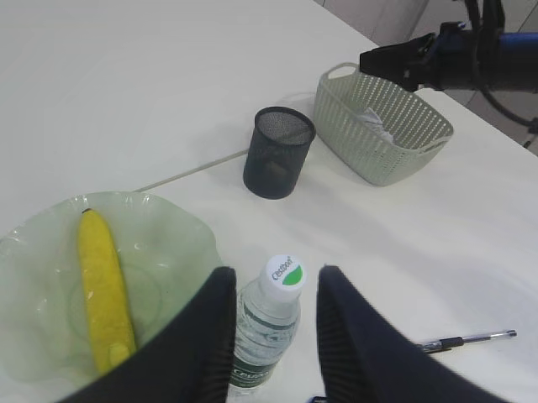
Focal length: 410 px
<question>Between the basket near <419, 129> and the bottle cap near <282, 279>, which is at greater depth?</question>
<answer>basket</answer>
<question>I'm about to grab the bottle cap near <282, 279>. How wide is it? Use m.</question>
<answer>0.03</answer>
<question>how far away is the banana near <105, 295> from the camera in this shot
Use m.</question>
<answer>0.39</answer>
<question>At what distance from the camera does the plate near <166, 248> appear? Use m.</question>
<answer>0.47</answer>
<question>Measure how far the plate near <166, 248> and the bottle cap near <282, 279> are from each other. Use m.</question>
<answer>0.22</answer>
